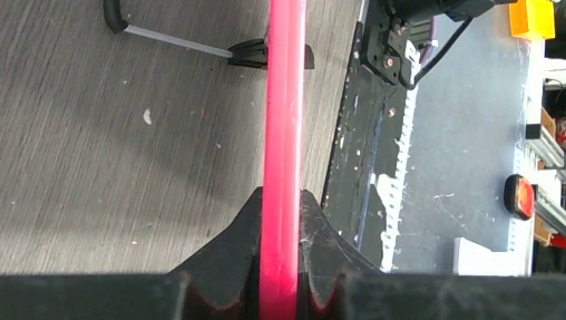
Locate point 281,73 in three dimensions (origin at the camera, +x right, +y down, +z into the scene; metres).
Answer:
(0.000, -0.014, 0.079)

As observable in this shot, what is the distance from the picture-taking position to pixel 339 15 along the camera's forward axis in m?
0.480

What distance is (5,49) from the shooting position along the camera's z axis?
26.0 centimetres

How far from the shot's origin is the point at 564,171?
971mm

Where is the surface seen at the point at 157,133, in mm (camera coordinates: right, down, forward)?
(-85, -18, 328)

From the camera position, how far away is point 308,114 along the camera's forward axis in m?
0.443

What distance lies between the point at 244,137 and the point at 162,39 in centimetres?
10.0

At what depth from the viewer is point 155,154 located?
1.068 feet

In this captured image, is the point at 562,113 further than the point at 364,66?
Yes

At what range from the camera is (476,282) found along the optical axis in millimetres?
35

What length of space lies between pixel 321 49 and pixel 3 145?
0.292 meters

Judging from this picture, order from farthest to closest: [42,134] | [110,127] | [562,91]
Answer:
[562,91]
[110,127]
[42,134]

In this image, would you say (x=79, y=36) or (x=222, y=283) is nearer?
(x=222, y=283)

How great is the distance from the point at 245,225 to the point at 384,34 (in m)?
0.456

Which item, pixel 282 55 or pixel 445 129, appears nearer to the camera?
pixel 282 55

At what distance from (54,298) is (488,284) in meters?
0.031

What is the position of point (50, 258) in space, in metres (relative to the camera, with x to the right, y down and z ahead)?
(-0.132, 0.056, 0.276)

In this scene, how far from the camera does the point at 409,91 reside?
57.0 cm

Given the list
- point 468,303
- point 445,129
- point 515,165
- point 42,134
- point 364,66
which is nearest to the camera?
point 468,303

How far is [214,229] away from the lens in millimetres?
360

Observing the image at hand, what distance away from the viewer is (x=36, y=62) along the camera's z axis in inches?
10.70

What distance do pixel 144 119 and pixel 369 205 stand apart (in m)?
0.269
